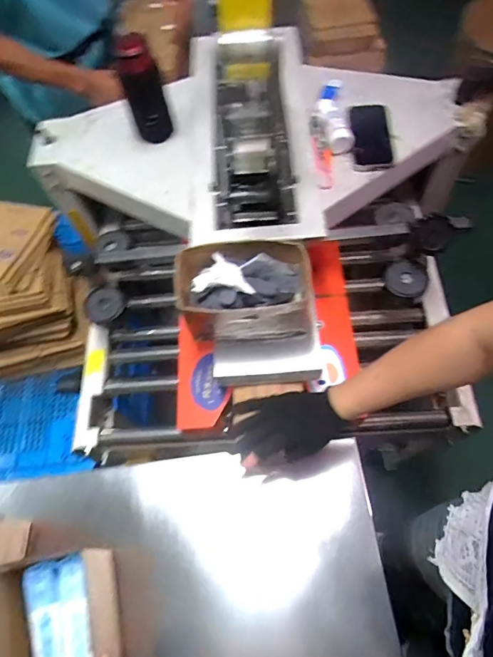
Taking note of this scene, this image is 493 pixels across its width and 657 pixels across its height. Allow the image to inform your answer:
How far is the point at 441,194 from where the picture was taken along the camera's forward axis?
1017mm

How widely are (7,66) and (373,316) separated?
40.97 inches

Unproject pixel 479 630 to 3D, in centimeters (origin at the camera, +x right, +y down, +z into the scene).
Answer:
(18.0, 23.2, 34.0)

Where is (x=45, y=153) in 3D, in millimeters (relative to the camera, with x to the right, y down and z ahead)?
(-401, -350, 883)

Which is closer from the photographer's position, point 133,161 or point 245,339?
point 245,339

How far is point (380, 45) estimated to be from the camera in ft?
4.11

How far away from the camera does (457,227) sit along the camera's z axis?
73.6 centimetres

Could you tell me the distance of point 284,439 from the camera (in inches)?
25.78

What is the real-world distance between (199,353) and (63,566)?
1.248 feet

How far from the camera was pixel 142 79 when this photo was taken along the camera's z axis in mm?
781

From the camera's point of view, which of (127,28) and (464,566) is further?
(127,28)

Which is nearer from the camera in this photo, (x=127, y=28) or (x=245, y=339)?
(x=245, y=339)

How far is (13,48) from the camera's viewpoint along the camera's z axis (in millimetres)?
1004

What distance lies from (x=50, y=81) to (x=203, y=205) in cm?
65.8

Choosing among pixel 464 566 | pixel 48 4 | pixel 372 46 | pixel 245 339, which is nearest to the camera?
pixel 464 566

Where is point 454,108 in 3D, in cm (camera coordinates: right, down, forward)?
(42.2, -44.7, 89.8)

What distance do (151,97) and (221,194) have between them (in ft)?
0.79

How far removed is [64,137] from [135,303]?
0.36 m

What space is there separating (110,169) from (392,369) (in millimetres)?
631

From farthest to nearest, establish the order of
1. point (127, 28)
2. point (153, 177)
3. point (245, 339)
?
point (127, 28) → point (153, 177) → point (245, 339)

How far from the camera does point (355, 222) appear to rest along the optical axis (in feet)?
2.67

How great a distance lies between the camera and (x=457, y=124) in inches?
33.65

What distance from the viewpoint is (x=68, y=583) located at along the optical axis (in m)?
0.57
